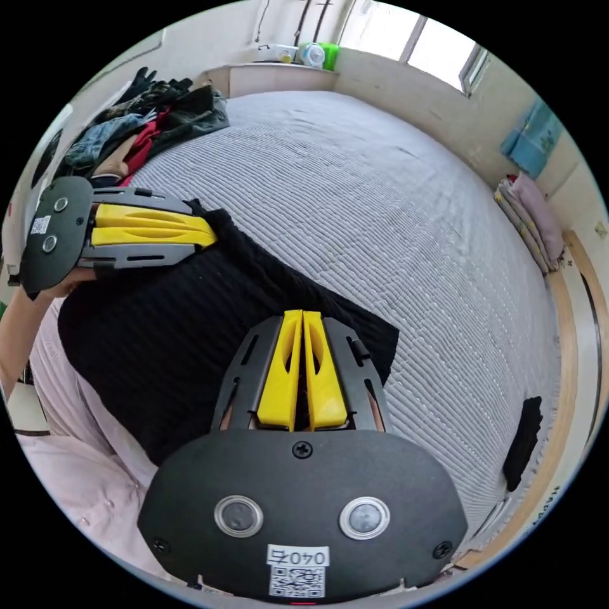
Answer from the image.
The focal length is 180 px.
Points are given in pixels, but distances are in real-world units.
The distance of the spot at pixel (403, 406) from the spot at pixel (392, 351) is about 56 mm.
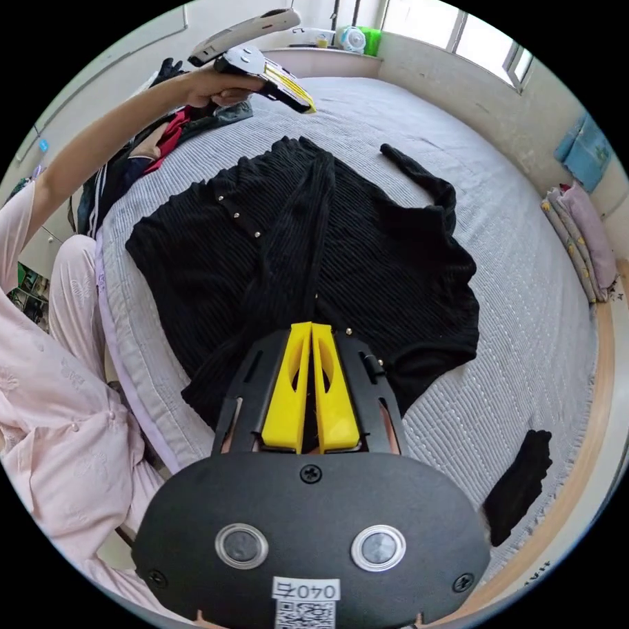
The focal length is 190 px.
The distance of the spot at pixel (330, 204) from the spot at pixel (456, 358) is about 258 mm.
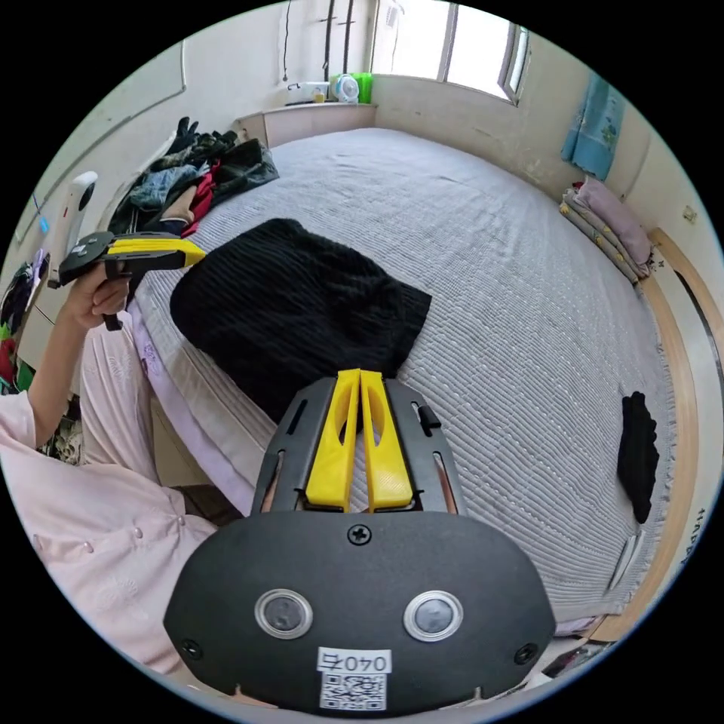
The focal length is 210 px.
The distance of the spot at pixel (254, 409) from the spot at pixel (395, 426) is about 161 mm.
